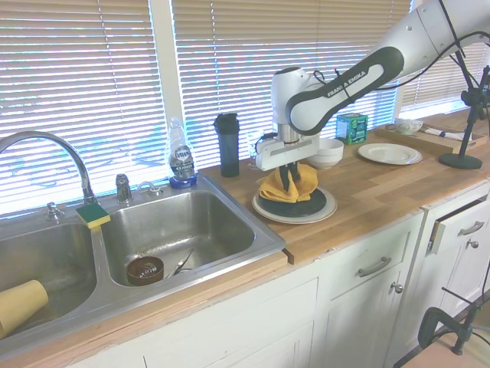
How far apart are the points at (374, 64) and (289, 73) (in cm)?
21.2
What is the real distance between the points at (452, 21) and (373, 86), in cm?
15.6
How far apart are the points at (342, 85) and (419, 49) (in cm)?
14.6
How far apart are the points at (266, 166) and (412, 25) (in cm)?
44.7
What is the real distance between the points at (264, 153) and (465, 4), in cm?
49.4
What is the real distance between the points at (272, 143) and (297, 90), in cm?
15.1
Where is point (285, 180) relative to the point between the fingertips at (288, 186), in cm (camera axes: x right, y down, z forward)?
-1.2, -1.9, -1.9
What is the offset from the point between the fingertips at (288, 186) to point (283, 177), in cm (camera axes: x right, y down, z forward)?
-1.7, -2.8, -1.9
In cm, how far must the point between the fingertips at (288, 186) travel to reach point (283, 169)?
7.0
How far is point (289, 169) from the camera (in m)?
0.891
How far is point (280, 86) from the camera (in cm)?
74.9
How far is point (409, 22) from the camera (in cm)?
56.6
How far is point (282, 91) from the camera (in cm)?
75.2
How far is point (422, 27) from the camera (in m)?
0.552
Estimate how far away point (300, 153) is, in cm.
87.6
